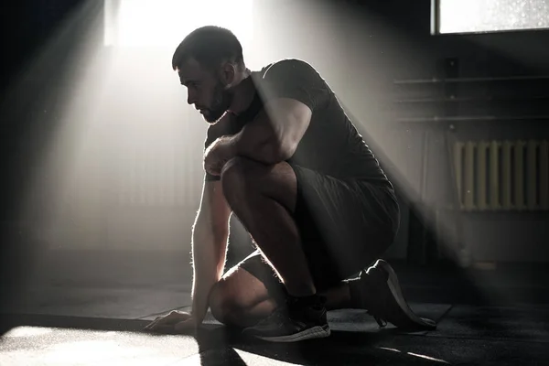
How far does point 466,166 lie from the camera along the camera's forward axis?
427cm

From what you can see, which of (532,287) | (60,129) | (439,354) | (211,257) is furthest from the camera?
(60,129)

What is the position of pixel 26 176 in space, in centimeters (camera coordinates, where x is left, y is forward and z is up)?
(160, 501, 4)

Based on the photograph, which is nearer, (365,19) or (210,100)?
(210,100)

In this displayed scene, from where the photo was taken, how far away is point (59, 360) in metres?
1.56

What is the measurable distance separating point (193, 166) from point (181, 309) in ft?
8.16

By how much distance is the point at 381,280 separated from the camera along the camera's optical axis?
75.0 inches

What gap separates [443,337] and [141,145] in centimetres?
340

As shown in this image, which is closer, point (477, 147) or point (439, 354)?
point (439, 354)

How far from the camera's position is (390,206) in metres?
1.90

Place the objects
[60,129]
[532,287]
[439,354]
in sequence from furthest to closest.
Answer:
[60,129] → [532,287] → [439,354]

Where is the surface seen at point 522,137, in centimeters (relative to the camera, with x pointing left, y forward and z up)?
(-136, 428, 25)

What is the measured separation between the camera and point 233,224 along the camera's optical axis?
4.15 m

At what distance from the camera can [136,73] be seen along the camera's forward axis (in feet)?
16.4

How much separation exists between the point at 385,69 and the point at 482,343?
296 cm

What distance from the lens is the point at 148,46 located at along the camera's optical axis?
5012 mm

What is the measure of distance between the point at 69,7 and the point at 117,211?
1388mm

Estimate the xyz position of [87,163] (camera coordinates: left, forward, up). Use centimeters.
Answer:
(121, 503, 13)

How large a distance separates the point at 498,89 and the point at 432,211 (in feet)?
2.67

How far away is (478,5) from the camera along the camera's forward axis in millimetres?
4453

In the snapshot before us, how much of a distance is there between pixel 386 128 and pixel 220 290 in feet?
8.87

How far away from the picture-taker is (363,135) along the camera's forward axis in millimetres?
4461

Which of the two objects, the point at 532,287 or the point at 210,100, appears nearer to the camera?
the point at 210,100
